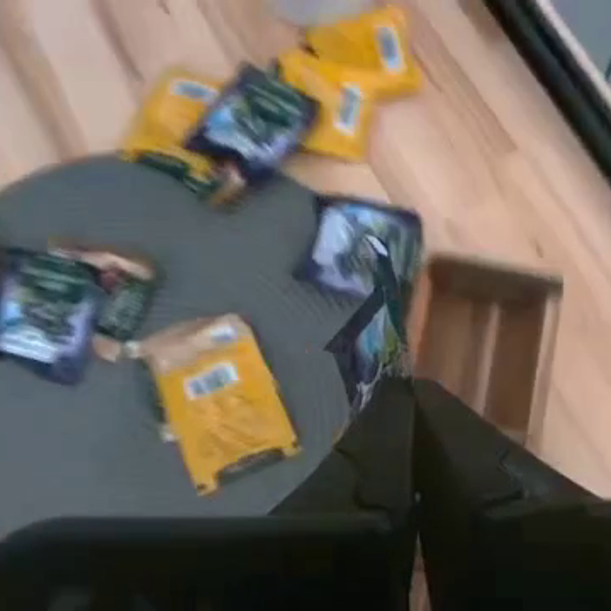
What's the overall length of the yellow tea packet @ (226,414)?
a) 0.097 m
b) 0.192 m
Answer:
a
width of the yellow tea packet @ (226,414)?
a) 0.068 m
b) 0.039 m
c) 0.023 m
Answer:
a
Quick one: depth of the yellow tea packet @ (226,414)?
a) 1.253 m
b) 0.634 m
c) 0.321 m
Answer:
c
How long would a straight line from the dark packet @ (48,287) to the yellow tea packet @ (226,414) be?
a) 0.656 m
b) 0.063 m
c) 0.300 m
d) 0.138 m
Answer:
d
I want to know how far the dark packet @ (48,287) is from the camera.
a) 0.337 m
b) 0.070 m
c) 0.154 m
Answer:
a
